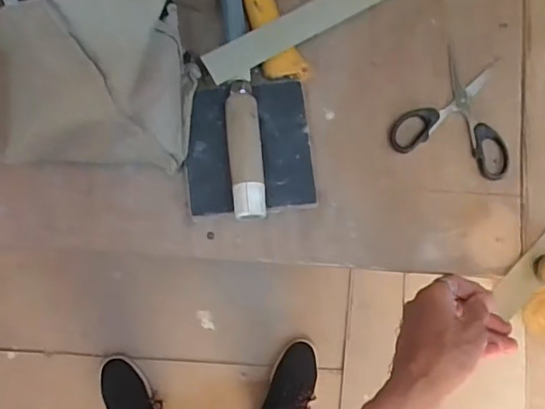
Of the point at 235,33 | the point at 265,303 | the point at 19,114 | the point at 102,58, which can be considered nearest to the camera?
the point at 102,58

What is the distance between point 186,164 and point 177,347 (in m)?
0.951

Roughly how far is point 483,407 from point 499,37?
3.402 feet

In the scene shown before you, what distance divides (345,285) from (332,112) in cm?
86.9

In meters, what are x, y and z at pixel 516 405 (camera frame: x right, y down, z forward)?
(0.588, 0.483, 1.244)

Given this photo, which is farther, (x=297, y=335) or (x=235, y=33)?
(x=297, y=335)

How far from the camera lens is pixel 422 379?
0.375 meters

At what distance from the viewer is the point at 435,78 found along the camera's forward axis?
1.626 ft

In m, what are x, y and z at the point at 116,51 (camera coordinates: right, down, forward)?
(-0.109, -0.107, 0.360)

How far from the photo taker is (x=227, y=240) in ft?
1.594

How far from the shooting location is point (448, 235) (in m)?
0.482

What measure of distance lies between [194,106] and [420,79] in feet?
0.712

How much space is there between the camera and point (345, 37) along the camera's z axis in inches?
19.44

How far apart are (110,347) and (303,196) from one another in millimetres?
1062

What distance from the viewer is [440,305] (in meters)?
0.437

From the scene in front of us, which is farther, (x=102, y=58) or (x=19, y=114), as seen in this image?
(x=19, y=114)

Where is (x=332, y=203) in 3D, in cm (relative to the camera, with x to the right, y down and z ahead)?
(5.5, -0.1, 47.8)

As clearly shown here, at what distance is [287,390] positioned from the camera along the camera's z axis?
123.7 cm

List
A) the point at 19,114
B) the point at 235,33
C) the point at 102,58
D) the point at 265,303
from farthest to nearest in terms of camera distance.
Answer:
the point at 265,303 → the point at 235,33 → the point at 19,114 → the point at 102,58

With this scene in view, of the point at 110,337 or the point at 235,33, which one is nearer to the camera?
the point at 235,33

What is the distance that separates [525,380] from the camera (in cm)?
123.9

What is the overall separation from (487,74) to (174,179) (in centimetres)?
31.7

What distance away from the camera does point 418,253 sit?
18.88 inches
